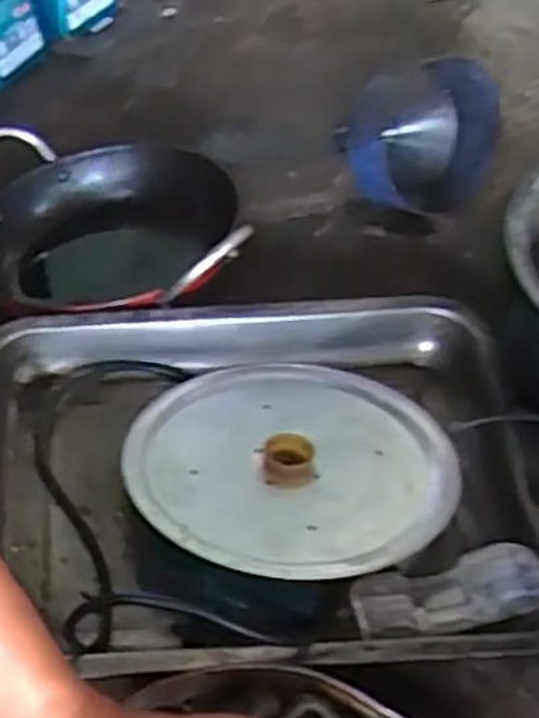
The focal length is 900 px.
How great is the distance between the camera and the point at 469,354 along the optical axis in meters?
0.660

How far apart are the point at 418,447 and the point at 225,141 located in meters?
0.389

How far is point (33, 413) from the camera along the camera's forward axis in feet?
2.064

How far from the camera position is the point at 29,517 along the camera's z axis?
56.6 cm

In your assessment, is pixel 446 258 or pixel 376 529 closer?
pixel 376 529

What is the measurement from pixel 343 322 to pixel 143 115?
0.403m

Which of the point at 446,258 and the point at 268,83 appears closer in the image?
the point at 446,258

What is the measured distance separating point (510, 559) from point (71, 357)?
320 millimetres

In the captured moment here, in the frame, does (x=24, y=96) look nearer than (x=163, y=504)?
No

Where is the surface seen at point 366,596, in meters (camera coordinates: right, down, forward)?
(0.055, 0.139, 0.534)

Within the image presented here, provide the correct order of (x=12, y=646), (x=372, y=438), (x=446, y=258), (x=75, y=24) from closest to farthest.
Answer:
(x=12, y=646) → (x=372, y=438) → (x=446, y=258) → (x=75, y=24)

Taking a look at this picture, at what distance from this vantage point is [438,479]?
1.852ft

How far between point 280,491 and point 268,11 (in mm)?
666

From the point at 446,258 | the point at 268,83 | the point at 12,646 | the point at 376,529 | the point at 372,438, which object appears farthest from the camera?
the point at 268,83

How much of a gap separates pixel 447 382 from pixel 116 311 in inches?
9.52

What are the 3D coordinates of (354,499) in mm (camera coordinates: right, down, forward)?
(50, 85, 552)

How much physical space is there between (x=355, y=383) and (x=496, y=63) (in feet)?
1.398

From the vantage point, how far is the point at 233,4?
3.540 feet

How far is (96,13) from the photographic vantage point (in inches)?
42.01

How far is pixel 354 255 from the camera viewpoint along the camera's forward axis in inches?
30.18

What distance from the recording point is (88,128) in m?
0.945

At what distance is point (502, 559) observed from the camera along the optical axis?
548mm

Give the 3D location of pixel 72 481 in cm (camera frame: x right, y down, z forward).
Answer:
(-13.2, 8.2, 59.1)
